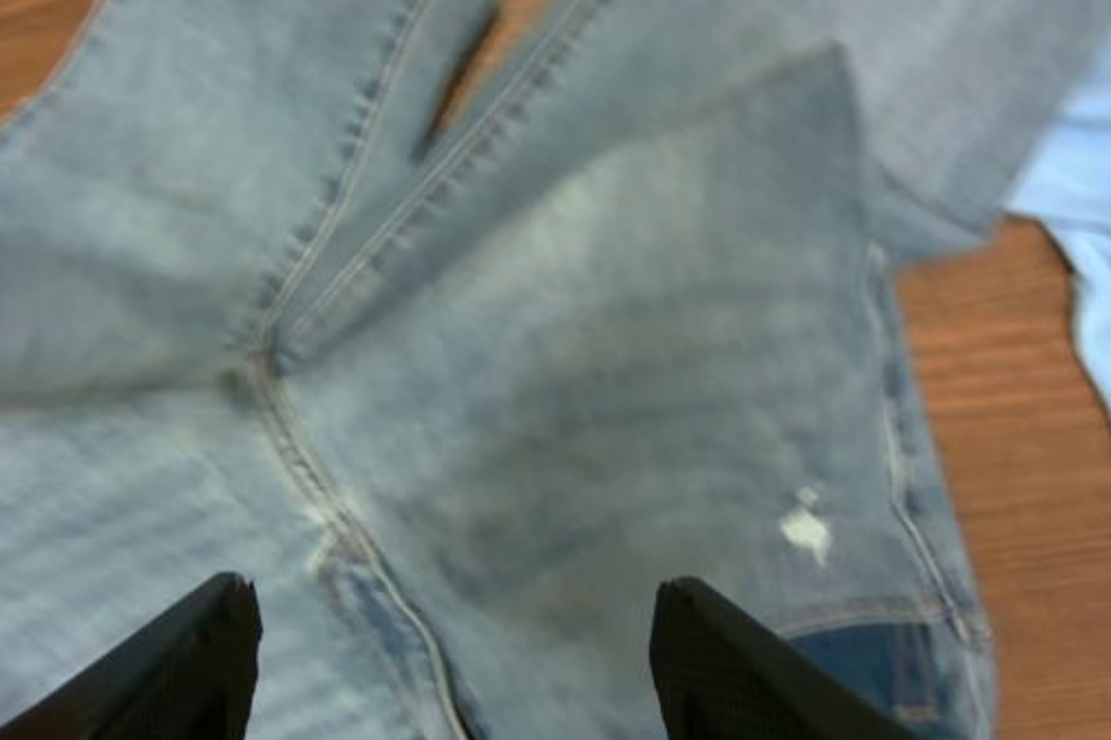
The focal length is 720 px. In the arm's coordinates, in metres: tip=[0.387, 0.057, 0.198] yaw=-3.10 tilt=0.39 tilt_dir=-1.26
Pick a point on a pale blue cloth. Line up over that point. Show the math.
Pale blue cloth: pixel (1094, 180)
Where the gripper would land: (507, 410)
Error right in the image ≈ 0.210 m
Error up in the image ≈ 0.088 m
Image right, in the arm's axes = (cos(yaw), sin(yaw)) = (cos(-3.10), sin(-3.10)) = (-0.999, -0.042)
Image up, in the arm's axes = (-sin(yaw), cos(yaw)) = (0.042, -0.999)
Move = error right × image right + error up × image up = 0.210 × (-0.999, -0.042) + 0.088 × (0.042, -0.999) = (-0.206, -0.097) m
New position = tip + move = (0.387, 0.057) + (-0.206, -0.097) = (0.181, -0.040) m
Distance to move = √((-0.206)² + (-0.097)²) = 0.228 m
Lined up already (within 0.02 m)? 0.228 ≥ 0.02, so no
